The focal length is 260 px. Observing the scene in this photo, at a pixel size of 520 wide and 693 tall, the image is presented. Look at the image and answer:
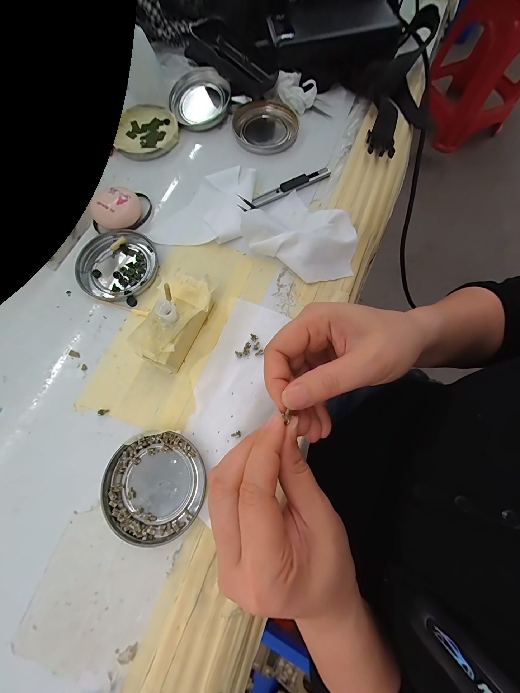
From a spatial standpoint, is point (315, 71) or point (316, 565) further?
point (315, 71)

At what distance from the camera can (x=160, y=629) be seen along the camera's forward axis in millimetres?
181

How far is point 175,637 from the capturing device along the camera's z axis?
177 millimetres

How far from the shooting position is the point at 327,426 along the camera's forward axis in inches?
6.98

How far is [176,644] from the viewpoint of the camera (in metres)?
0.17

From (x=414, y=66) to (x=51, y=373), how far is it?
1.904 feet

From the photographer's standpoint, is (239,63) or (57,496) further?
(239,63)

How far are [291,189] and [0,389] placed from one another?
0.35 metres

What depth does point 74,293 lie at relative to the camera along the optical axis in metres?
0.26

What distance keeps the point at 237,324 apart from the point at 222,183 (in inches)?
6.66

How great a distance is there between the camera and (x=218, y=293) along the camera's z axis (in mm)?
257

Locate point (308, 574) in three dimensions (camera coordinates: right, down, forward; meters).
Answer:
(0.024, 0.113, 0.129)

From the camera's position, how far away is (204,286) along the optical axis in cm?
22.1

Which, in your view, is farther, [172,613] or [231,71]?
[231,71]

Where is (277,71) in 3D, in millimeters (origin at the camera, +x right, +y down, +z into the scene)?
(20, -321, 298)

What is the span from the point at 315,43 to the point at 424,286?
4.093 ft

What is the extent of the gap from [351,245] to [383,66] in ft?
0.82

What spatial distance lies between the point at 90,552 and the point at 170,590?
68mm

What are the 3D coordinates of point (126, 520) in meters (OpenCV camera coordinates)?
(-0.103, 0.135, 0.199)

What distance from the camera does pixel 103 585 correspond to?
192 mm

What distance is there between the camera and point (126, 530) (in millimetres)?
195

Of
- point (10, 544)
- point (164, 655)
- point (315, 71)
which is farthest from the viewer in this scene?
point (315, 71)

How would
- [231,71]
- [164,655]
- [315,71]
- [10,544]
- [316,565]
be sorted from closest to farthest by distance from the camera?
[316,565], [164,655], [10,544], [231,71], [315,71]
